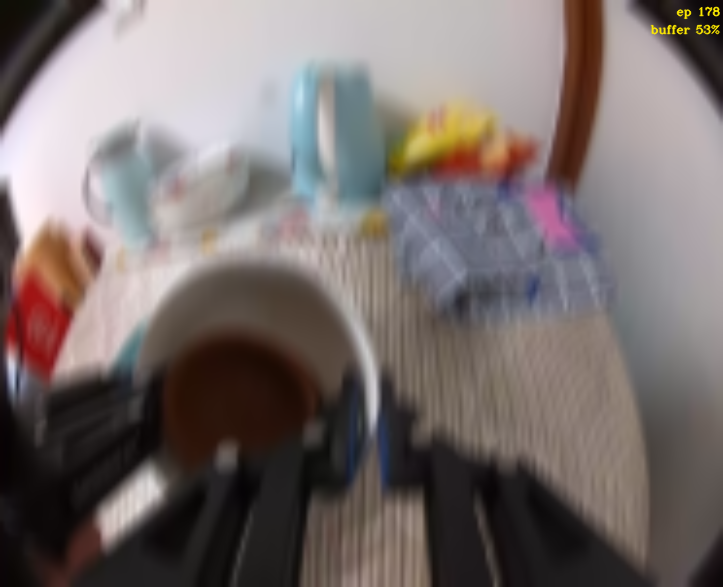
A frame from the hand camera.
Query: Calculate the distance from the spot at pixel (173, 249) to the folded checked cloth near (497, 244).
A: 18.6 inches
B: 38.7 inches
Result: A
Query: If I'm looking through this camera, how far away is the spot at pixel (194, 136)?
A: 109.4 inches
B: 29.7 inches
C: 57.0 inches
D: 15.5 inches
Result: D
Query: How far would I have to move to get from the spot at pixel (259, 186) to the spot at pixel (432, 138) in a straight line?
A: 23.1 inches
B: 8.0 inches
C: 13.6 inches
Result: C
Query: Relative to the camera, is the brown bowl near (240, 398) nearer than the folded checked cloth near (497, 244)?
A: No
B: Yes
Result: B
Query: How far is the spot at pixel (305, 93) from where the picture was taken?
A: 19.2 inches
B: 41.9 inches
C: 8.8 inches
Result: C
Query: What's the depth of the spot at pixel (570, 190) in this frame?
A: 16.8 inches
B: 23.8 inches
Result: A
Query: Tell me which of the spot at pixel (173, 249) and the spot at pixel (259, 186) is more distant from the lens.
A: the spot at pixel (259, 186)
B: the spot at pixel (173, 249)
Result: A
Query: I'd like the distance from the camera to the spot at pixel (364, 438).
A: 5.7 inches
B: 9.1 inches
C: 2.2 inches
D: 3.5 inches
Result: D
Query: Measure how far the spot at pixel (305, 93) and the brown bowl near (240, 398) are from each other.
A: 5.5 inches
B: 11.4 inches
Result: B
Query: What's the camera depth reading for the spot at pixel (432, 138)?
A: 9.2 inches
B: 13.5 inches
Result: B
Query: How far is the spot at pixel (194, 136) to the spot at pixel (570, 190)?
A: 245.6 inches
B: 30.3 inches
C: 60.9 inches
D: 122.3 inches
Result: B
